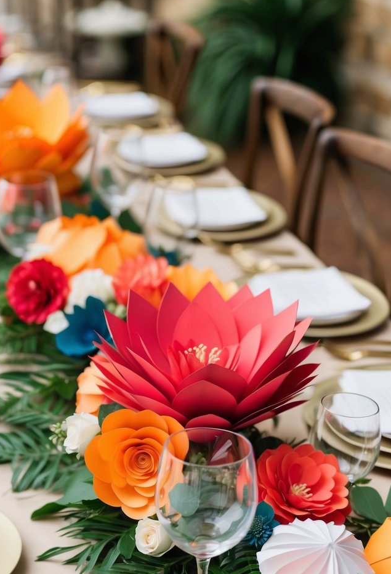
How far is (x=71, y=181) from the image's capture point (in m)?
1.72

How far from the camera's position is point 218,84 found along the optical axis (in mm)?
4972

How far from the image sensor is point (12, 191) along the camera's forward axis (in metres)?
1.39

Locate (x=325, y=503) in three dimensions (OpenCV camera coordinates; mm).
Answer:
(128, 214, 821)

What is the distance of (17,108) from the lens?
1.72 m

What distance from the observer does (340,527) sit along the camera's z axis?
75 centimetres

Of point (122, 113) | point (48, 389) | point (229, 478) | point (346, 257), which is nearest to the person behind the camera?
point (229, 478)

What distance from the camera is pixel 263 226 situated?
68.8 inches

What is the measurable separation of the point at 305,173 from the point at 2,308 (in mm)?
1227

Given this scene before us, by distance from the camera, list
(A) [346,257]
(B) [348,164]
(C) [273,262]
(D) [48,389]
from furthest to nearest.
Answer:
(A) [346,257], (B) [348,164], (C) [273,262], (D) [48,389]

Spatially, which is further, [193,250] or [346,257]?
[346,257]

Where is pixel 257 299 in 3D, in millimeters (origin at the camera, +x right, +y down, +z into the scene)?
(69, 13, 934)

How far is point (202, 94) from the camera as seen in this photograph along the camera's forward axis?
16.8 feet

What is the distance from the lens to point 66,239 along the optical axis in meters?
1.32

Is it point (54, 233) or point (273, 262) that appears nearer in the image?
point (54, 233)

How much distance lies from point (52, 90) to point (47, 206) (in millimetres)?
407

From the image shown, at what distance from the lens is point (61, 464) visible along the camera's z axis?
3.19 feet

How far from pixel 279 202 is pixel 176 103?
1344mm

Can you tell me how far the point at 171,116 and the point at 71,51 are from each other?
11.5ft

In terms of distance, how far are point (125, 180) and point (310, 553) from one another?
3.28 ft

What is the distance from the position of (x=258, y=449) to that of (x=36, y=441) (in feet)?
0.92

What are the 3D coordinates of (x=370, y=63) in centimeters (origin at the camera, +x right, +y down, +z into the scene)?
(99, -127, 484)
